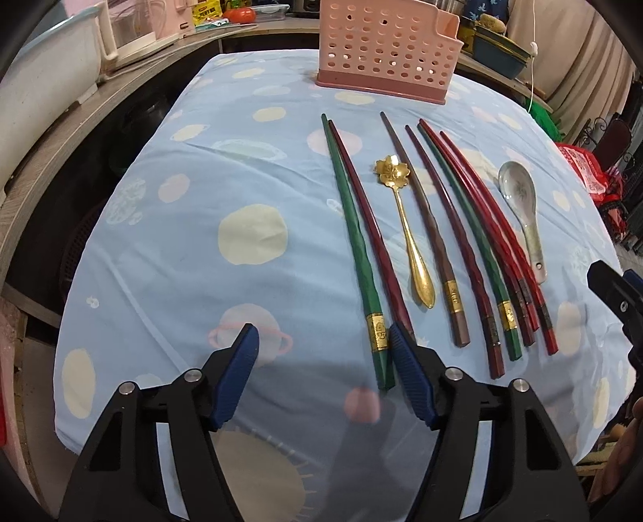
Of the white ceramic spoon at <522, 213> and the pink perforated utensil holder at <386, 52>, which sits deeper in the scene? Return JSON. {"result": "pink perforated utensil holder"}
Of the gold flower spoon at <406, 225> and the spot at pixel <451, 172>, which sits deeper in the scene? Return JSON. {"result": "spot at pixel <451, 172>"}
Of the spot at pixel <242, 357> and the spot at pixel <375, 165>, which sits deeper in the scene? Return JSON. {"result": "spot at pixel <375, 165>"}
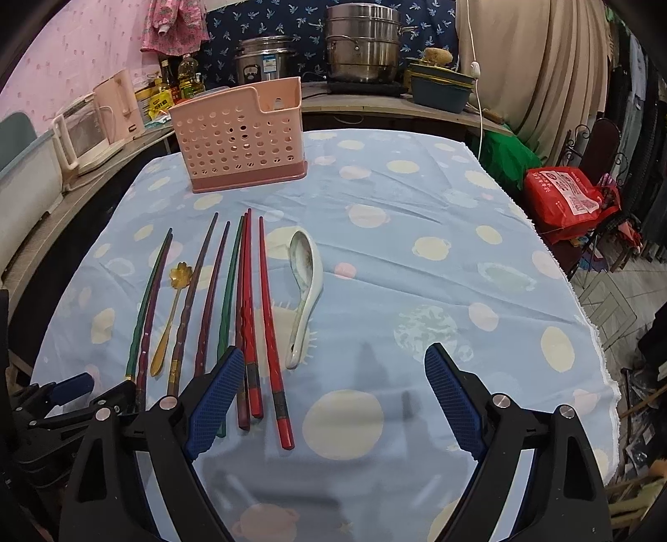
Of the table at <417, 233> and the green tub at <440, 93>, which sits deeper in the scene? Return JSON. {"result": "green tub"}
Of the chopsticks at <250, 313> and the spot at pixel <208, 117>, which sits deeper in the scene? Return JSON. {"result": "spot at pixel <208, 117>"}
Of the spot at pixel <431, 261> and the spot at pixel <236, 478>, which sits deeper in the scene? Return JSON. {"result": "spot at pixel <431, 261>"}
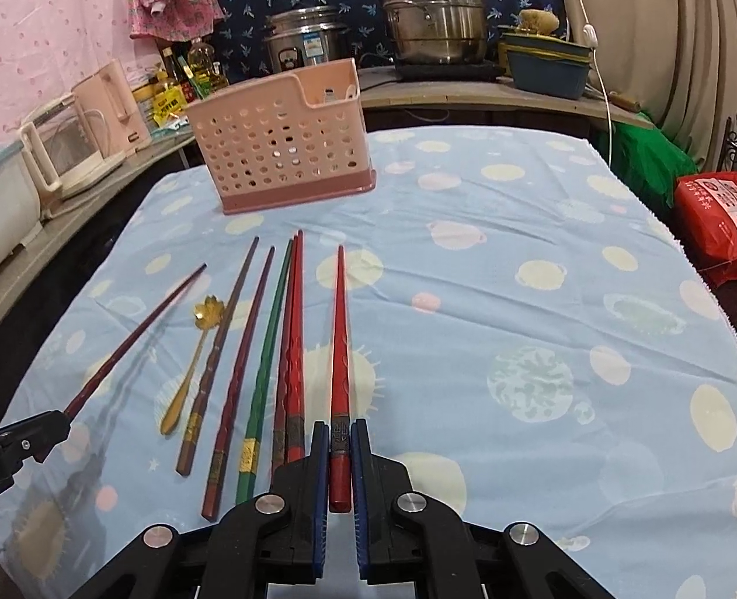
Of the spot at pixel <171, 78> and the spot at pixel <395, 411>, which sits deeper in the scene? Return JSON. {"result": "spot at pixel <171, 78>"}
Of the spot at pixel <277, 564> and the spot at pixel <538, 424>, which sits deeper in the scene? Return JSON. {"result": "spot at pixel <538, 424>"}
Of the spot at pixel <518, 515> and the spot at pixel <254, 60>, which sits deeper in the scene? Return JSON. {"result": "spot at pixel <254, 60>"}
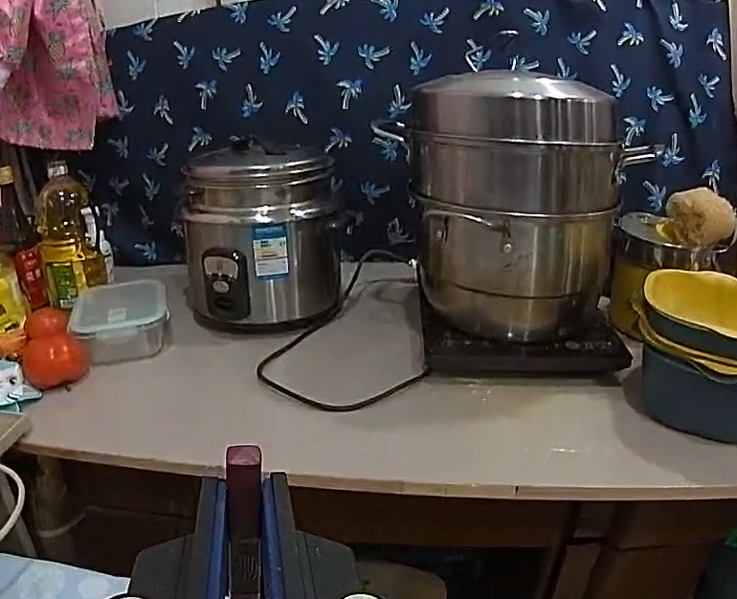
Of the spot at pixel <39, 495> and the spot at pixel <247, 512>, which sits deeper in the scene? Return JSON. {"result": "spot at pixel <39, 495>"}
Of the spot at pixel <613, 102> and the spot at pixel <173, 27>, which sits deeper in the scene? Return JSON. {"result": "spot at pixel <173, 27>"}
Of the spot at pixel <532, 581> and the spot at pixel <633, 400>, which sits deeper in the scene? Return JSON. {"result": "spot at pixel <532, 581>"}
